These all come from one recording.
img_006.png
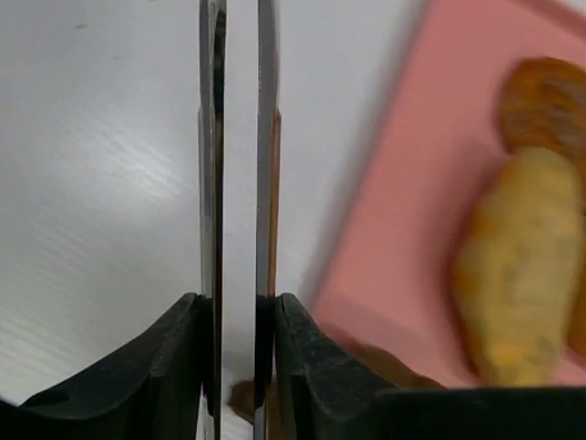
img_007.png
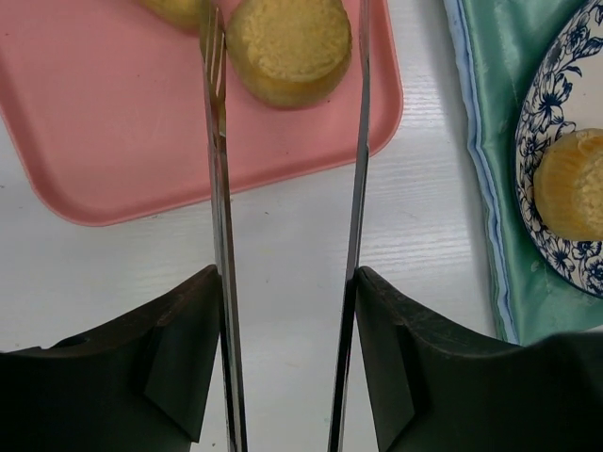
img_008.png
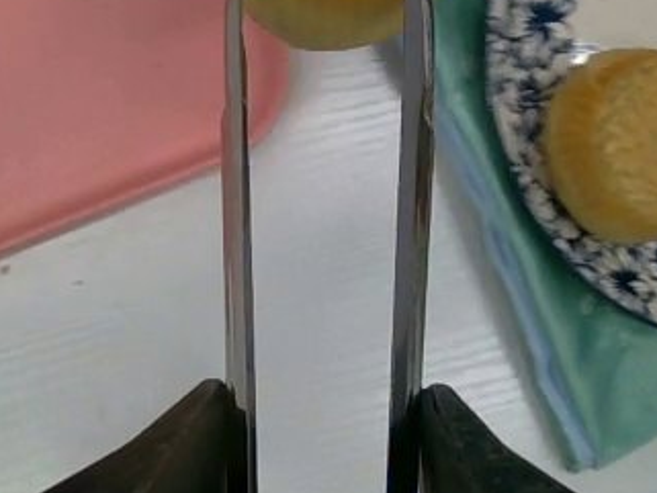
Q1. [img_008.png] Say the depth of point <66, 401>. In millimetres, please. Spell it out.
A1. two hundred seventy-four millimetres

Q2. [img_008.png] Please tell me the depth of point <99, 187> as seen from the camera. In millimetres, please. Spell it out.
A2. two hundred seventy-three millimetres

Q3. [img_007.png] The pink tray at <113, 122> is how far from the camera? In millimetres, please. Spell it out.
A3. two hundred thirteen millimetres

